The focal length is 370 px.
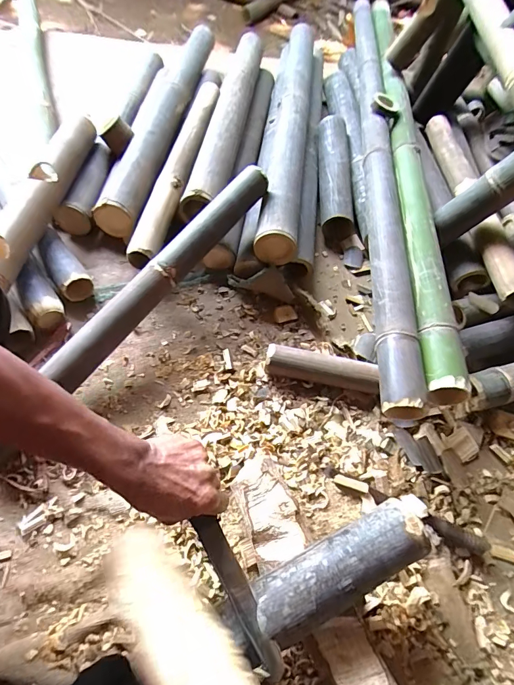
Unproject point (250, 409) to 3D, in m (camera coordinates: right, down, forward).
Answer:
(-0.012, 0.115, 0.625)

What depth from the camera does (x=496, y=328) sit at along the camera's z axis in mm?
687

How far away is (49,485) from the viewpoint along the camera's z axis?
54.2 cm

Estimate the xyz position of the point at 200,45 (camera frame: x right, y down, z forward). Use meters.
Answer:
(-0.178, -0.932, 1.149)

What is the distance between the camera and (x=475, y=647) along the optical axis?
46.6cm

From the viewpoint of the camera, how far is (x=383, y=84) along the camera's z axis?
3.290 feet

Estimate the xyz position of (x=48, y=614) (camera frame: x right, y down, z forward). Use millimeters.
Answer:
(-266, 349, 468)

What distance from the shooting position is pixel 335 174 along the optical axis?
85.1 cm

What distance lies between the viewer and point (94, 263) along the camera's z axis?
0.765 m

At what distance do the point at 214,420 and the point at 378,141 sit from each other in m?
0.704

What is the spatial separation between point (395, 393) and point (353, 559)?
0.209 m

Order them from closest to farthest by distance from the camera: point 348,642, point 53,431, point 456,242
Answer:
point 53,431
point 348,642
point 456,242

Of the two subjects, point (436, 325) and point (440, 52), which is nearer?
point (436, 325)

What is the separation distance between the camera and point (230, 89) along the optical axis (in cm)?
90.8

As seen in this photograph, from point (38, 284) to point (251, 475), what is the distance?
19.99 inches

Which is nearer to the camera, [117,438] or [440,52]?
[117,438]

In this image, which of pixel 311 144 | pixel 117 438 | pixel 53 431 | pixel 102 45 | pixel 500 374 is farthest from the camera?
pixel 102 45

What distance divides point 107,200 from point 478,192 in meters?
0.678

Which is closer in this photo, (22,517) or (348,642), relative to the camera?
(348,642)

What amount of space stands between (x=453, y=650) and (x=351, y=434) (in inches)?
11.59

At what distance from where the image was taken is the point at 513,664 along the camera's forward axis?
1.561ft

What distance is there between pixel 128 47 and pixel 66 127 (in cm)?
87.2

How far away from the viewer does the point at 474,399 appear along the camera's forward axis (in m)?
0.635
